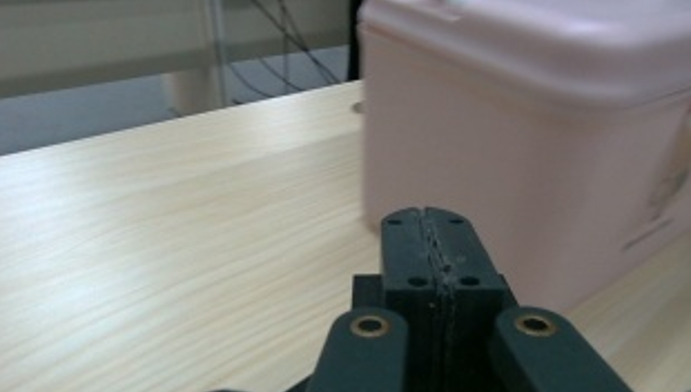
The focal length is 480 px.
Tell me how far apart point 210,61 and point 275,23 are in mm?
251

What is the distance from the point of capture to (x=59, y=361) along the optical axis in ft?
0.742

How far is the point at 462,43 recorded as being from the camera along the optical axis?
0.661 feet

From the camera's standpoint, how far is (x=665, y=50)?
6.70 inches

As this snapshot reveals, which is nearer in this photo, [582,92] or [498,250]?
[582,92]

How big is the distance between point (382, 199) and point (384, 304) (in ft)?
0.730

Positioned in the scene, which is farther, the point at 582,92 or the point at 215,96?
the point at 215,96

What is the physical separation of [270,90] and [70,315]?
1.958m

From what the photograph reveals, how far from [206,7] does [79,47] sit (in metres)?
0.380

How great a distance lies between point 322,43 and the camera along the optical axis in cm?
178.0

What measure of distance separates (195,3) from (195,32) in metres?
0.085

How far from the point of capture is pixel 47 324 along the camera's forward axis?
9.66 inches

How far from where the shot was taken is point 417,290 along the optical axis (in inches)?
2.88

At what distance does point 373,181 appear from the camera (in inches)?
11.72

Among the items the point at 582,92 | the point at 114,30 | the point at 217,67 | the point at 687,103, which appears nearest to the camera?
the point at 582,92

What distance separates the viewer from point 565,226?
0.651 ft

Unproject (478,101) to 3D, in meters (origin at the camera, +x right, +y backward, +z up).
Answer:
(0.056, -0.201, 0.040)

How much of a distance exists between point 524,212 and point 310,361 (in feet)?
0.392

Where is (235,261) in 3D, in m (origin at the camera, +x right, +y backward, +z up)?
(-0.064, -0.288, -0.039)

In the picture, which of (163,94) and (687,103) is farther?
(163,94)

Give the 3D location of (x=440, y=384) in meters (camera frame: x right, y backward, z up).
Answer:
(0.016, -0.077, -0.031)

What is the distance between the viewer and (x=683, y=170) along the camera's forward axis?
0.238 meters

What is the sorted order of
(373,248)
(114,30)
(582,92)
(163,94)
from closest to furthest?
1. (582,92)
2. (373,248)
3. (114,30)
4. (163,94)
